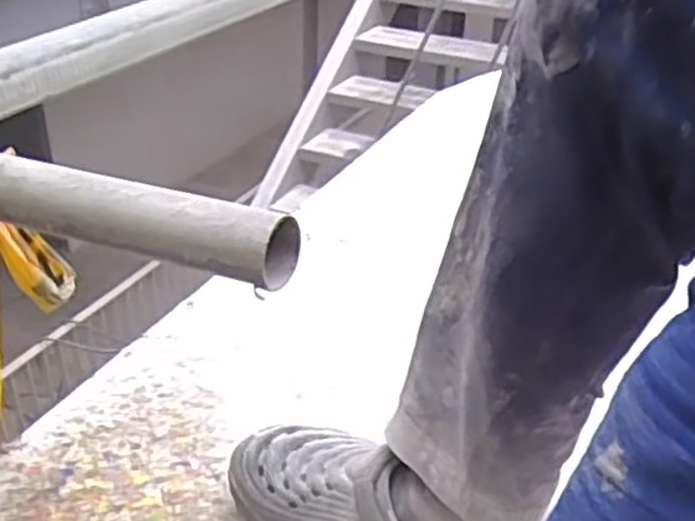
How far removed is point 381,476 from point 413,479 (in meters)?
0.03

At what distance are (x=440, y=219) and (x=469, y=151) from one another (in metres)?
0.19

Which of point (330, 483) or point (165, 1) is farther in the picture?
point (165, 1)

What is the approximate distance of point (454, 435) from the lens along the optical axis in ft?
1.87

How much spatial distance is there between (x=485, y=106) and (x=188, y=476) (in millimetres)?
1151

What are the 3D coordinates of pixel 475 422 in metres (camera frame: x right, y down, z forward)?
(0.086, 0.108, 0.539)

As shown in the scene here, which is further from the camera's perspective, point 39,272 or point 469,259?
point 39,272

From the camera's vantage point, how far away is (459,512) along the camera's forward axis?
0.57 m

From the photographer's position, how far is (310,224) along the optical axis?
118.6 cm

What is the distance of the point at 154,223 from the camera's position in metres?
0.51

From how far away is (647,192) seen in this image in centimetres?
42.7

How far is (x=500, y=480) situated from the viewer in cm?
54.4

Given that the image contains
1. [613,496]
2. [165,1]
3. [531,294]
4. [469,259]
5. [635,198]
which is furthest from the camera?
[165,1]

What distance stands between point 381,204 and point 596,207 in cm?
95.6

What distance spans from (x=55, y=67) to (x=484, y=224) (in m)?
0.37

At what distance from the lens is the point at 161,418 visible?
82.2 cm

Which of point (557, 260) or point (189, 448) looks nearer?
point (557, 260)

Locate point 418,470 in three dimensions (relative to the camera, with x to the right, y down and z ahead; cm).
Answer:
(5.2, 15.5, 59.1)

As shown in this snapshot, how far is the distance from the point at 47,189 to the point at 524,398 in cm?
33.8

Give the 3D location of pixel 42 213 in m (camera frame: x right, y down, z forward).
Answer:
(-0.201, -0.031, 0.538)

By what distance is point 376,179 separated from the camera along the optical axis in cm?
141.8

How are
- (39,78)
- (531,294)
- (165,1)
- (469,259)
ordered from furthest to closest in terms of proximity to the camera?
(165,1)
(39,78)
(469,259)
(531,294)

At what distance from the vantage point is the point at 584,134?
43.6 cm
